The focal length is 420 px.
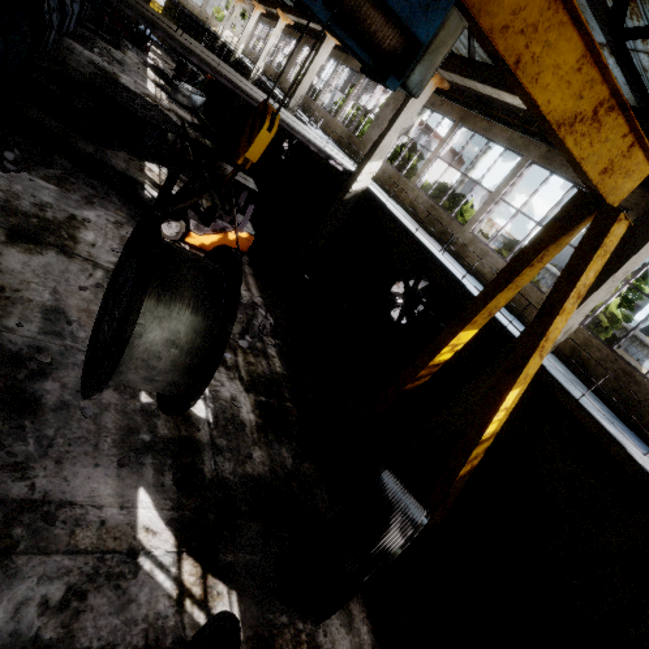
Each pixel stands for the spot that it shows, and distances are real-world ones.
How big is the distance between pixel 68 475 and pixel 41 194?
7.39 m

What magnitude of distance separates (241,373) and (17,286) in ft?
13.5

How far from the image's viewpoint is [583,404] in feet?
22.7

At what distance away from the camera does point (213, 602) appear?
16.0 ft

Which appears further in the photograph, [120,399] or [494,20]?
[120,399]

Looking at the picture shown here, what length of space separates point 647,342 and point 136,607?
56373 millimetres

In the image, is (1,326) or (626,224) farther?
(1,326)

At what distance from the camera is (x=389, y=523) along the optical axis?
4.83m

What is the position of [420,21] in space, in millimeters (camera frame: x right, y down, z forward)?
(776, -2401, 3529)

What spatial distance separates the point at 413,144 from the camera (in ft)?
148

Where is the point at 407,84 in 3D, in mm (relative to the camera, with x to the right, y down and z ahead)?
(728, -2062, 3782)

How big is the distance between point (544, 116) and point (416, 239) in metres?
7.32

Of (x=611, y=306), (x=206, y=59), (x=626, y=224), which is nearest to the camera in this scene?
(x=626, y=224)

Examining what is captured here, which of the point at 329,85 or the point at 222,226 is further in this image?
the point at 329,85

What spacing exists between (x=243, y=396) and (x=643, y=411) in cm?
820

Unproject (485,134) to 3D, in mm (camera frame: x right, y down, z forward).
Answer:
(5503, -6368, 14561)

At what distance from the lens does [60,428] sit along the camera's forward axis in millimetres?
5607

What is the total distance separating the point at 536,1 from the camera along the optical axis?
3.98 m

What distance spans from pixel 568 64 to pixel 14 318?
802 centimetres

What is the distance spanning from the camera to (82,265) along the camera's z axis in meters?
8.73

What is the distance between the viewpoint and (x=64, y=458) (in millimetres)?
5307

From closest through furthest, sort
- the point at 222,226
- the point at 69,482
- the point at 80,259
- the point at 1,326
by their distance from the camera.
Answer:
the point at 69,482
the point at 1,326
the point at 80,259
the point at 222,226

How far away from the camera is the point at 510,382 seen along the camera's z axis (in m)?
6.26
